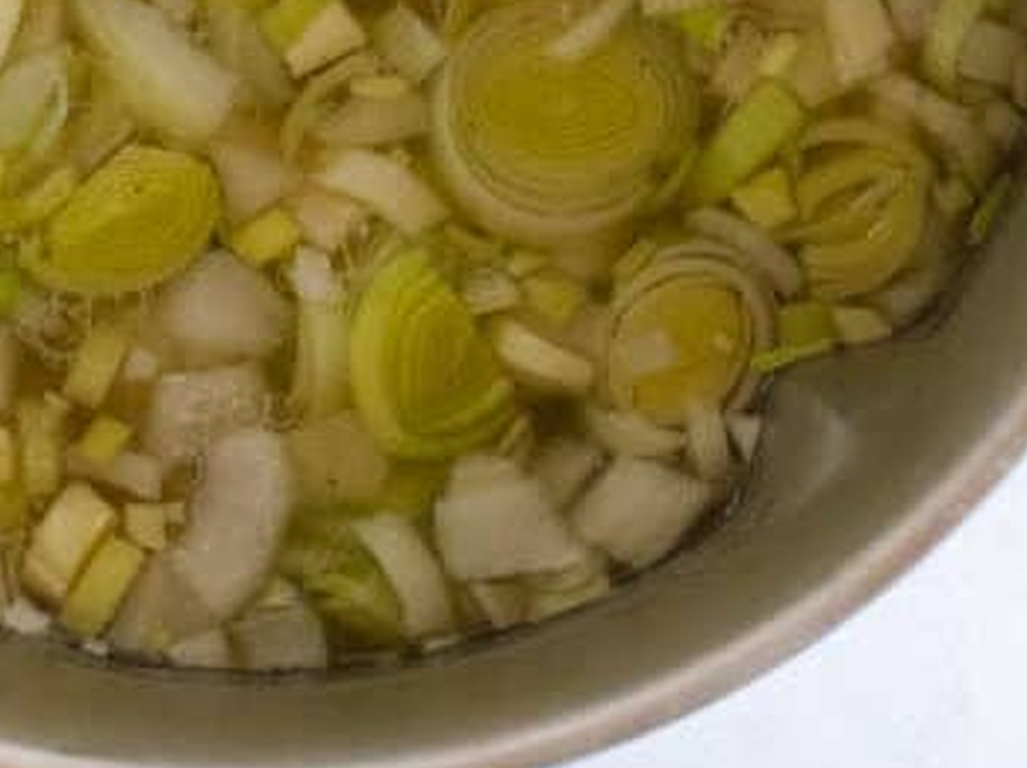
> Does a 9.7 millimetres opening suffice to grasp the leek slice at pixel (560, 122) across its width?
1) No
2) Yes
1) No
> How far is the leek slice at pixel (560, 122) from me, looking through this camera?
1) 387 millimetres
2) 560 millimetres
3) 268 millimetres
1) 387 millimetres
